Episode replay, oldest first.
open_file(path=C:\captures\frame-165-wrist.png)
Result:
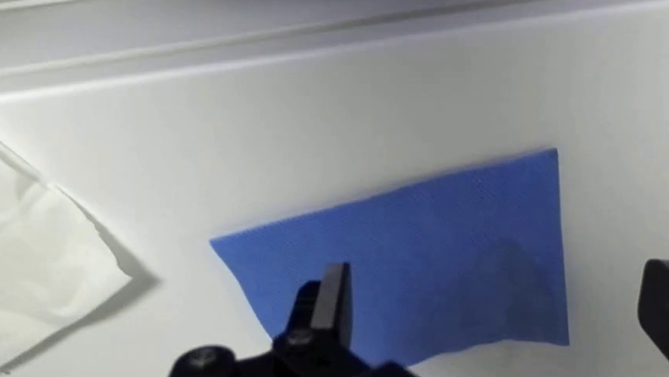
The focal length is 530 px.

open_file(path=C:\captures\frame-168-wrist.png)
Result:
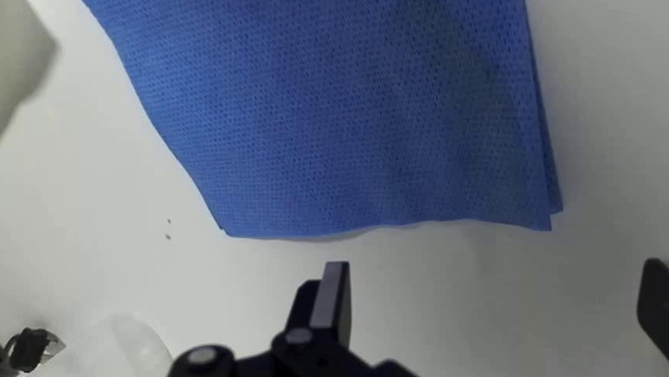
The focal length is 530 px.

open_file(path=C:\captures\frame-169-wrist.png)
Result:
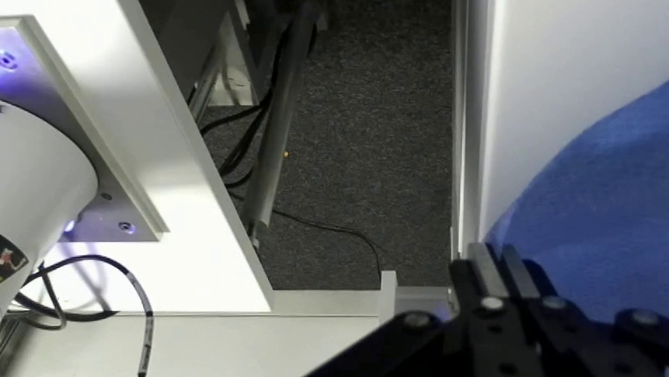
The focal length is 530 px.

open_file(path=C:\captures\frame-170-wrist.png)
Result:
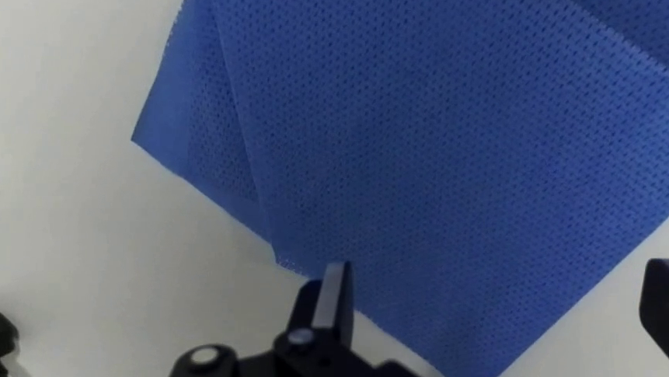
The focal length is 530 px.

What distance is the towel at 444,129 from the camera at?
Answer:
About 25 cm from the camera.
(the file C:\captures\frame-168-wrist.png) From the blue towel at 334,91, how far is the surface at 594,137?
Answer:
approx 13 cm
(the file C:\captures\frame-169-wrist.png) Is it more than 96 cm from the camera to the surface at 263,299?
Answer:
No
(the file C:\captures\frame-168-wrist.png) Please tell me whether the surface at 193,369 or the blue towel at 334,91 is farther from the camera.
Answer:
I think the blue towel at 334,91.
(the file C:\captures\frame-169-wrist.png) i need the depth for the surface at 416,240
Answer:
Roughly 182 cm.
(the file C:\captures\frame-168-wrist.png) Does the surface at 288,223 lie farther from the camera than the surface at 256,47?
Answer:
Yes
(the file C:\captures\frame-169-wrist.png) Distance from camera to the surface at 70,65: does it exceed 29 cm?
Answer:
Yes
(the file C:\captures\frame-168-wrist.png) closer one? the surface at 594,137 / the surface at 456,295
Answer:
The surface at 594,137, by the look of it.
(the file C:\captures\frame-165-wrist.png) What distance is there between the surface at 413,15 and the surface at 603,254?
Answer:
That's roughly 24 cm.
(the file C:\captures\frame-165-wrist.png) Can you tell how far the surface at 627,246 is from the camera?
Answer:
40 cm or so.
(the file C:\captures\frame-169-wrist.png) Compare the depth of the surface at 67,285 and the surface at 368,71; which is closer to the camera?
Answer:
The surface at 67,285, I think.
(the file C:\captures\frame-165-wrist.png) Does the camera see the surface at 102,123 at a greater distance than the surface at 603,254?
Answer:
No
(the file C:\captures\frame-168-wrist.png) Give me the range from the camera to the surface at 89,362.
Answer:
It's about 50 cm away.
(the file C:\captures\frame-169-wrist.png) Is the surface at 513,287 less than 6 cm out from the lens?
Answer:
No
